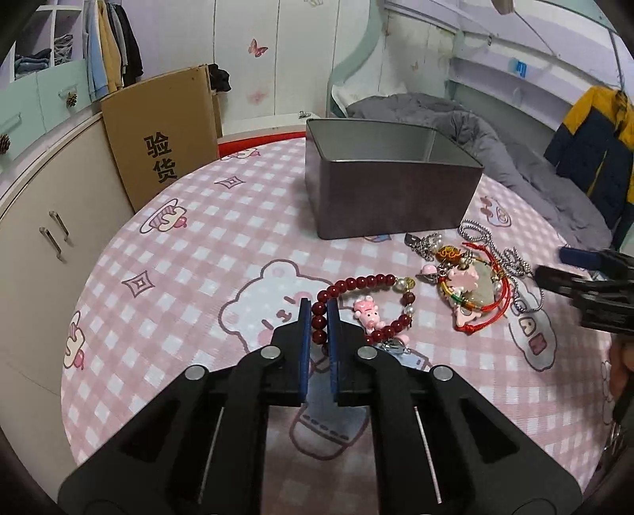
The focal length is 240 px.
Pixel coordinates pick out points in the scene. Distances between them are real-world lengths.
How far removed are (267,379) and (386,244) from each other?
14.8 cm

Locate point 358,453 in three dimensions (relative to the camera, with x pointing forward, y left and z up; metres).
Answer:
(0.087, -0.019, -0.103)

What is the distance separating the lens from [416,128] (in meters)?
0.23

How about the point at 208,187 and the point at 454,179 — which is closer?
the point at 454,179

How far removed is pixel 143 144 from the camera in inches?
28.30

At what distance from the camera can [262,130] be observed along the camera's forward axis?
127.2cm

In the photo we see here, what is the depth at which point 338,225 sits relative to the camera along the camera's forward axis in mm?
184

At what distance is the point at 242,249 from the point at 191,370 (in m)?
0.12

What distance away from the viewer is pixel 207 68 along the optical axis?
30.85 inches

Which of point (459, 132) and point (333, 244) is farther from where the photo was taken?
point (459, 132)

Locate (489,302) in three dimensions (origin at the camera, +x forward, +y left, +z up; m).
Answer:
(0.144, -0.124, -0.043)

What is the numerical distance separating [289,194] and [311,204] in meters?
0.03

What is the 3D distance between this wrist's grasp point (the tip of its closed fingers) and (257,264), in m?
0.06

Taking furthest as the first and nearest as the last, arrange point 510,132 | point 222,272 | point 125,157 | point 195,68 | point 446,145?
point 510,132
point 125,157
point 195,68
point 446,145
point 222,272

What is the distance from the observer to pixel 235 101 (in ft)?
4.38

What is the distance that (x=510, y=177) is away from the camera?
613 mm

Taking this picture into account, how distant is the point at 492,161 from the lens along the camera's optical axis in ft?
2.26

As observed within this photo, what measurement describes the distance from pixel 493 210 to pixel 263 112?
1599mm

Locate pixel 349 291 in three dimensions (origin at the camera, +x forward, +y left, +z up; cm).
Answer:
(15.8, -2.0, -3.1)

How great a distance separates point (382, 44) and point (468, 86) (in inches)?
32.58

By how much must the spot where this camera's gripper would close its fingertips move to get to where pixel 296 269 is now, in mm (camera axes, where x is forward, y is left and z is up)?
(39, 15, 17)

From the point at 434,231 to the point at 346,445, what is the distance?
0.18 m

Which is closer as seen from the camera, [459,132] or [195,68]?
[195,68]

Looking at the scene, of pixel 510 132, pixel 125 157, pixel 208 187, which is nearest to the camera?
pixel 208 187

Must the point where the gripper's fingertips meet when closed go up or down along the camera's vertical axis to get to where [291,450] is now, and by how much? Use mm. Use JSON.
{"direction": "down", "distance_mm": 65}

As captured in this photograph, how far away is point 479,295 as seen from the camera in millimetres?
148

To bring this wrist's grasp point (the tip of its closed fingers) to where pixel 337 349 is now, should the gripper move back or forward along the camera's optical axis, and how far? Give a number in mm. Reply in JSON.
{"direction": "back", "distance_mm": 47}
